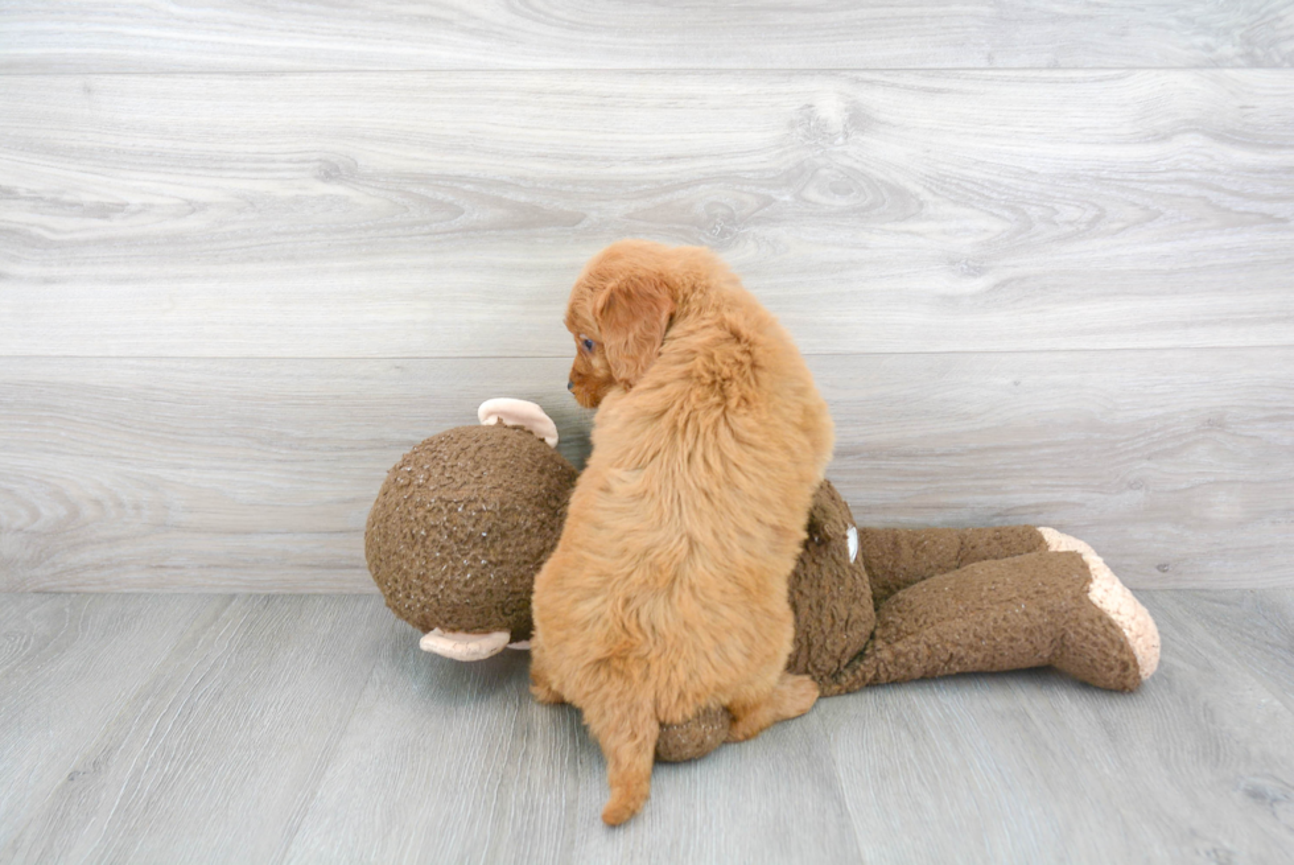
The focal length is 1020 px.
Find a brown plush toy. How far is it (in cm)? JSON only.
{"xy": [835, 579], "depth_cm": 59.0}
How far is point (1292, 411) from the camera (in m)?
0.691
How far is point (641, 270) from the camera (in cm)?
54.0
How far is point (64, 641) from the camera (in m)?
0.683
